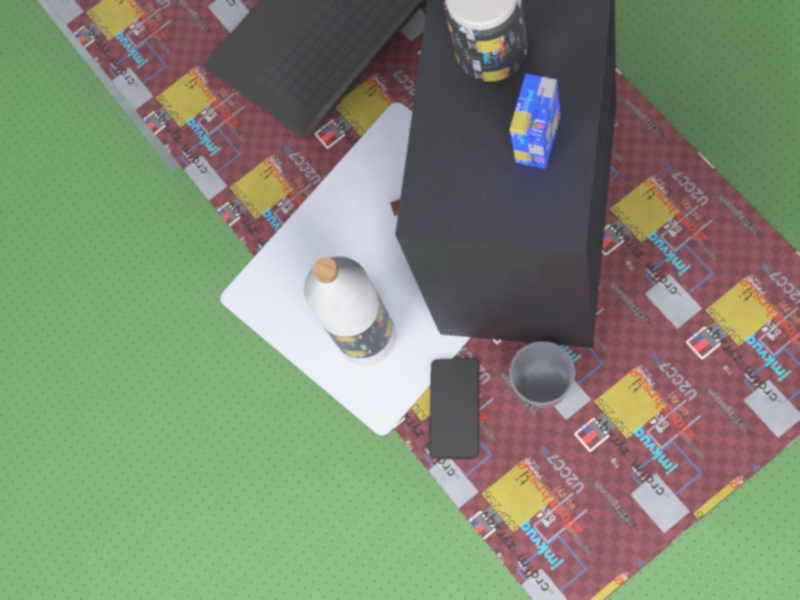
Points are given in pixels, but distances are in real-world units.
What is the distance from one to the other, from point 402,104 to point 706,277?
53.3 centimetres

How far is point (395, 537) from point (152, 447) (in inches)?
21.31

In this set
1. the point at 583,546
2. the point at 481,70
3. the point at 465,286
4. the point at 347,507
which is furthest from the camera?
the point at 347,507

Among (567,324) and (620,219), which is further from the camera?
(620,219)

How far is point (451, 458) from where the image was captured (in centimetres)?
200.1

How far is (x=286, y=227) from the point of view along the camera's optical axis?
2.153m

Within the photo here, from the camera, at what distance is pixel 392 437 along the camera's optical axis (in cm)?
285.0

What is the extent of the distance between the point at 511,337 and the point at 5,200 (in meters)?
1.544

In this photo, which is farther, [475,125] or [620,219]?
[620,219]

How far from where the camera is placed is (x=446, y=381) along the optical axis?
2.034 m

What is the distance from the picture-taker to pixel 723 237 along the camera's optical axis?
6.712 ft

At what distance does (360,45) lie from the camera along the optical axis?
7.261 ft

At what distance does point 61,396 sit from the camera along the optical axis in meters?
2.983

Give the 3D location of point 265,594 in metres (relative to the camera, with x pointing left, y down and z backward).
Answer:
(0.264, 0.578, -2.793)

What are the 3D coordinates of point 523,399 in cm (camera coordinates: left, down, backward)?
(-16.8, 13.6, -194.0)

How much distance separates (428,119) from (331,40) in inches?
22.02

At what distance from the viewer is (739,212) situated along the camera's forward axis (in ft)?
6.737
